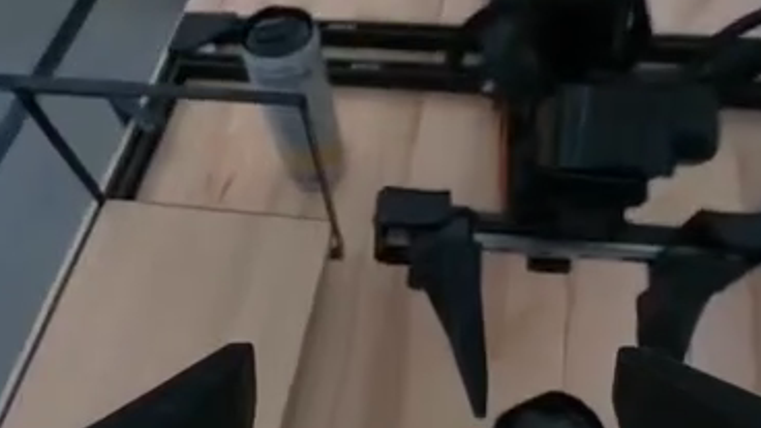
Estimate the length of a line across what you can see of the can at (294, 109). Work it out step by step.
Real size ≈ 15.1 cm
Opposite edges: (272, 6), (312, 188)
Size in pixels = √((312 − 272)² + (188 − 6)²) = 186 px
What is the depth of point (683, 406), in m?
0.087
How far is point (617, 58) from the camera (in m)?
0.310
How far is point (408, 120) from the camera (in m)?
0.630
